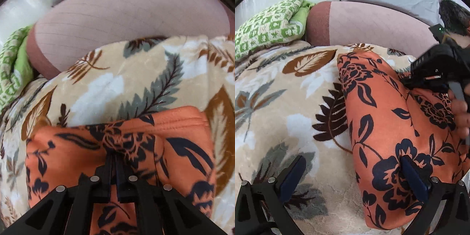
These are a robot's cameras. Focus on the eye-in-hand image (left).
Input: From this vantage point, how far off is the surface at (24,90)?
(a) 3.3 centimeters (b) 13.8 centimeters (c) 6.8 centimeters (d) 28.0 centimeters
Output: d
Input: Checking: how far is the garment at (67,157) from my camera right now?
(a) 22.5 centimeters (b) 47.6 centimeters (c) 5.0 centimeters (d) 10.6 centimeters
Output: d
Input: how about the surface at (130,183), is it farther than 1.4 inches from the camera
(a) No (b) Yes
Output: b
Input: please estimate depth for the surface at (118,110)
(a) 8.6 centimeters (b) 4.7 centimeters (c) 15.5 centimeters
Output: c
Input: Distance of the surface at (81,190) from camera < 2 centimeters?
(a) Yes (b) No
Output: b
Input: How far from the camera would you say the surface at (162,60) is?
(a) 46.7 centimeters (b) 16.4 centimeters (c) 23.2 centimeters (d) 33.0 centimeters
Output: b
